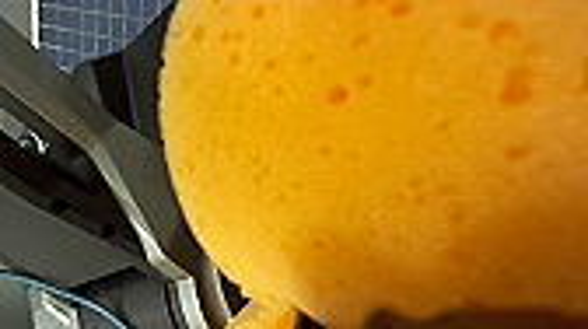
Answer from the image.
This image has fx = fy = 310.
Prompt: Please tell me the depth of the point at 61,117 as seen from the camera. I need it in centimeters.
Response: 18.8

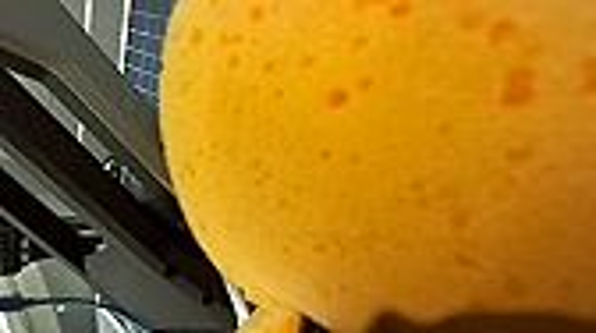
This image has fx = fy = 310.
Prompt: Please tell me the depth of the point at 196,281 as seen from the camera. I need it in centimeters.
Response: 21.4

